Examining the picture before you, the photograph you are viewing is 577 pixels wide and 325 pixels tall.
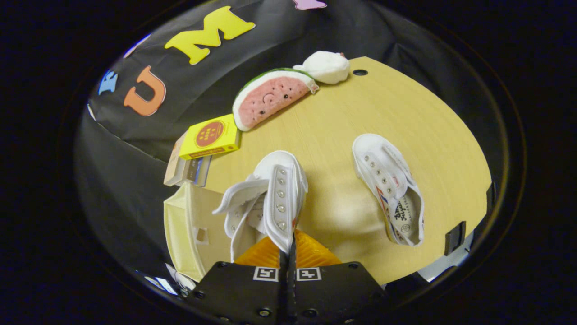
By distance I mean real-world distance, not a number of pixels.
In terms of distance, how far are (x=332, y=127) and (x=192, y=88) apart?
679 millimetres

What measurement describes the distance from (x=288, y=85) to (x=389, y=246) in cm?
52.6

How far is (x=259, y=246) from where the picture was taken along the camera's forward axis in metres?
0.10

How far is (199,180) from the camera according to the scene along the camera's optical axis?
19.06 inches

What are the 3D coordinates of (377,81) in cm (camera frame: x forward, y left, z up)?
(34.1, -28.5, 31.9)

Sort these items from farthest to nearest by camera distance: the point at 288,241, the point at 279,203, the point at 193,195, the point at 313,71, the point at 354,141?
1. the point at 313,71
2. the point at 354,141
3. the point at 193,195
4. the point at 279,203
5. the point at 288,241

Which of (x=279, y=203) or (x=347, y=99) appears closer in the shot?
(x=279, y=203)

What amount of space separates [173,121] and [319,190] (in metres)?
0.86

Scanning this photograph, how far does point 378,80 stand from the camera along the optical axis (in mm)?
343

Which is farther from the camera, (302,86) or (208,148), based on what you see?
(208,148)

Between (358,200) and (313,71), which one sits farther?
(313,71)

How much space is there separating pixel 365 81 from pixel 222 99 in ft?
2.10

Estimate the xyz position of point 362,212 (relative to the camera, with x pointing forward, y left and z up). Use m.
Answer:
(0.241, -0.133, -0.106)

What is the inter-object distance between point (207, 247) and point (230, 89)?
27.76 inches

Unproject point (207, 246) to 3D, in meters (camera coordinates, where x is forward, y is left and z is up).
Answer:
(0.193, 0.161, -0.177)

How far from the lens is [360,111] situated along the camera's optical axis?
33.0 cm

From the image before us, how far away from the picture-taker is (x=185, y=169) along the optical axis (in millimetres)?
463

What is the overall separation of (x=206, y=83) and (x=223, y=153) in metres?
0.41

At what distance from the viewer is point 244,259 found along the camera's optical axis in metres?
0.08

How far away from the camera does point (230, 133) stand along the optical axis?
1.526 feet

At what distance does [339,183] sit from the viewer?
0.29 meters

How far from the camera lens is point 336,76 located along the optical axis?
1.160ft

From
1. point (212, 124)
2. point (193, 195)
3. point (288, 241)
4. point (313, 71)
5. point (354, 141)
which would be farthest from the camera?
point (212, 124)
